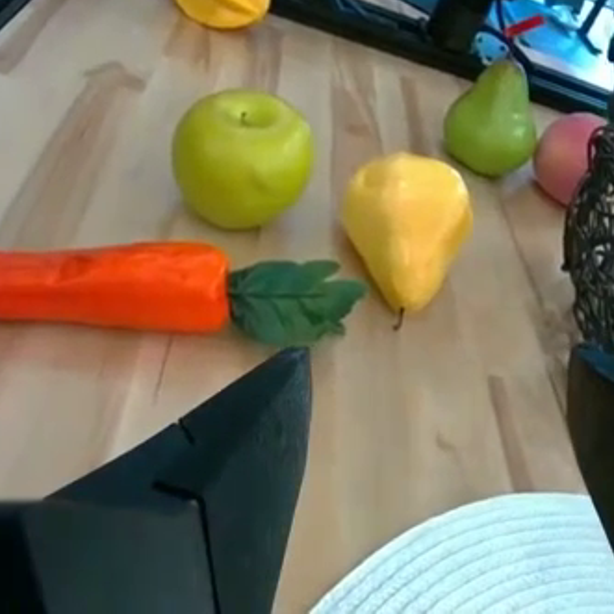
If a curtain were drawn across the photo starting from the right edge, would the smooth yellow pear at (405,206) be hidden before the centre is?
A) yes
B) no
A)
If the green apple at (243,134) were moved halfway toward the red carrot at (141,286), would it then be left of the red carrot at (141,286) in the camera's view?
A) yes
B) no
B)
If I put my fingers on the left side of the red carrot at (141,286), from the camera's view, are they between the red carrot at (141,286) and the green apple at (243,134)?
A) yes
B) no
B)
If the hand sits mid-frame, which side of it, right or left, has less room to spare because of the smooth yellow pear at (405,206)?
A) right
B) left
A)
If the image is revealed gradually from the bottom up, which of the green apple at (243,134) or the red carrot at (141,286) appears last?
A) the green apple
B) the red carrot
A)
